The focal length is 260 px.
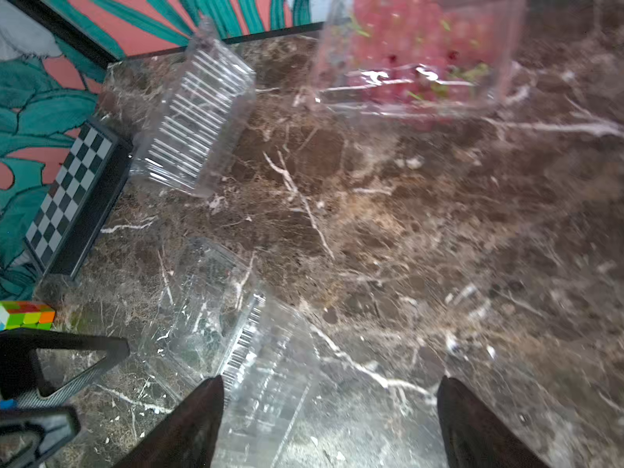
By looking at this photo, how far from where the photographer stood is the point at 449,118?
264mm

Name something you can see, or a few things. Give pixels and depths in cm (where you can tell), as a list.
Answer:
- empty clear container [232, 336]
- colour cube [22, 316]: 44.8 cm

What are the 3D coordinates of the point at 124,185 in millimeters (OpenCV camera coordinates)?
(-322, -78, 476)

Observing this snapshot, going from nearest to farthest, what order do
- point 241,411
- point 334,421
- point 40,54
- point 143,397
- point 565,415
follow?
point 565,415, point 334,421, point 241,411, point 143,397, point 40,54

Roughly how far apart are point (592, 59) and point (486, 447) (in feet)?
1.067

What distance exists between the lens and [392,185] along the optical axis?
27.5 cm

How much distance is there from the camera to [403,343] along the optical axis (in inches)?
9.40

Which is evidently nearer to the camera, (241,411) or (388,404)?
(388,404)

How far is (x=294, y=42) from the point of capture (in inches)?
14.84

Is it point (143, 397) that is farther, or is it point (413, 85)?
point (143, 397)

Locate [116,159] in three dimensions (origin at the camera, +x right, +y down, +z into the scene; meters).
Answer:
(-0.319, -0.113, 0.453)

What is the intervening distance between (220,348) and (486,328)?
28.7 cm

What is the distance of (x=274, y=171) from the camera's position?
345mm

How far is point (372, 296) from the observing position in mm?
260

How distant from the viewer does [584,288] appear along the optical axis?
7.55 inches

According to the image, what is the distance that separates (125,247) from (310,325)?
1.130ft

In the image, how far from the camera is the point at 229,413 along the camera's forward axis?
300mm

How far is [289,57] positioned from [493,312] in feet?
1.254
